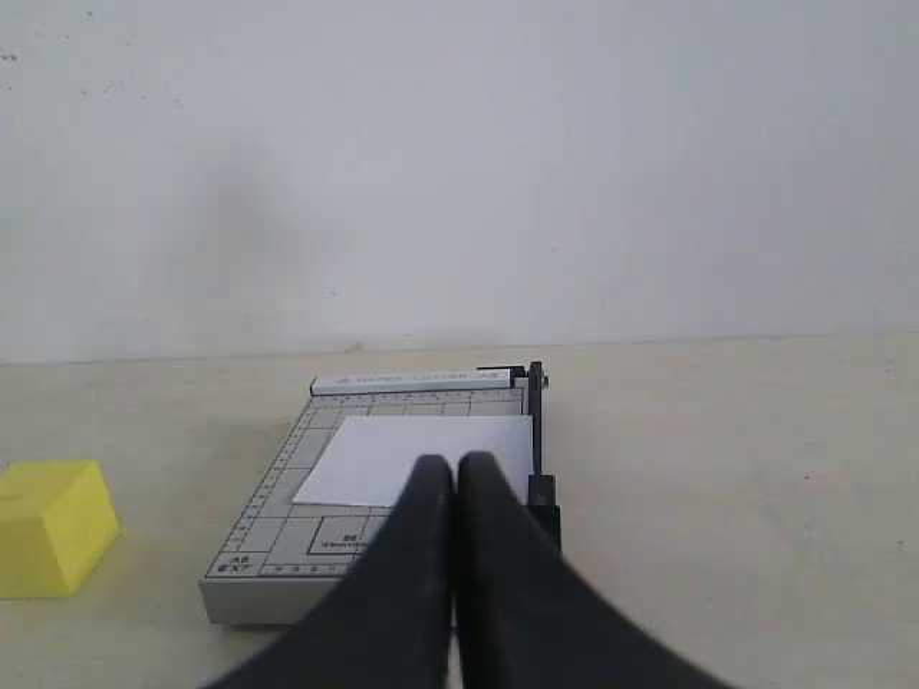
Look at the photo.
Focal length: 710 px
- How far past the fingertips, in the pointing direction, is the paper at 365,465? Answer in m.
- 0.30 m
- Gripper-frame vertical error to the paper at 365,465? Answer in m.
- 0.19 m down
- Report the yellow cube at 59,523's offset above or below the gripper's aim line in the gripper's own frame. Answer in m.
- 0.19 m down
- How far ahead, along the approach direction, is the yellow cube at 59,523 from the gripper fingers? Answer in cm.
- 26 cm
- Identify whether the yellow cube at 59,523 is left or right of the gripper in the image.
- Left
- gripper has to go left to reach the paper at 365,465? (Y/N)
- Y
